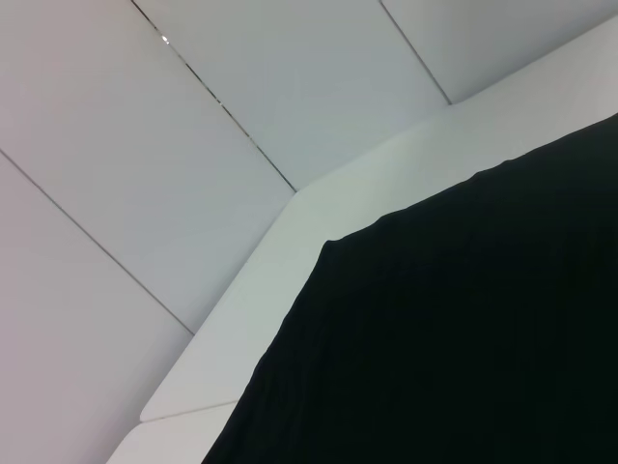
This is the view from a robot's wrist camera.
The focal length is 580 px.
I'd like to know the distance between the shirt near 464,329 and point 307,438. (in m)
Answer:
roughly 0.165 meters
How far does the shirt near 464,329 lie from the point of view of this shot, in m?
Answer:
Approximately 0.476 meters.
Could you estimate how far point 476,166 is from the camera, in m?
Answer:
Depth: 0.707 meters.
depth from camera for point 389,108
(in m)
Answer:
0.982 meters or so.
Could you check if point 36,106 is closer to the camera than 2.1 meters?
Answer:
Yes
